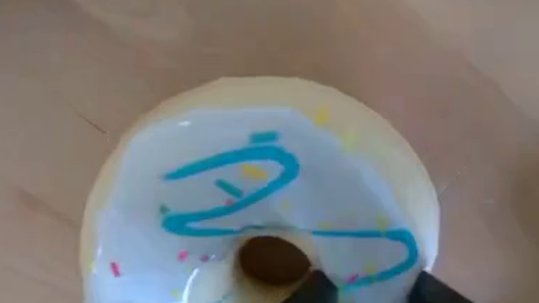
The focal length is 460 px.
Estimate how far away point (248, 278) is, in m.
0.112
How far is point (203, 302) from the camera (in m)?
0.102
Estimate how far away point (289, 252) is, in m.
0.114
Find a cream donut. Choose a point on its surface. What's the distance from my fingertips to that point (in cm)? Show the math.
Where the fingertips would meet: at (379, 292), depth ≈ 10.9 cm
Cream donut: at (261, 157), depth ≈ 8.7 cm
Ahead = object depth − fingertip depth = 8.7 − 10.9 = -2.2 cm
Right of the fingertips ≈ -2.4 cm
Down from the fingertips ≈ -2.9 cm
Straight-line distance = √(ahead² + right² + down²) = √((-2.2)² + (-2.4)² + (-2.9)²) = 4.4 cm
